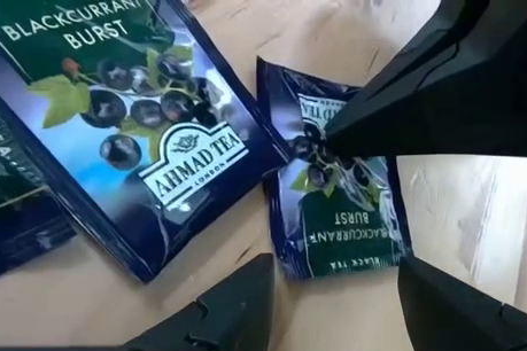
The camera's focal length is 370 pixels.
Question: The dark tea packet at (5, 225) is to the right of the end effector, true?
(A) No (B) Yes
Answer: (A) No

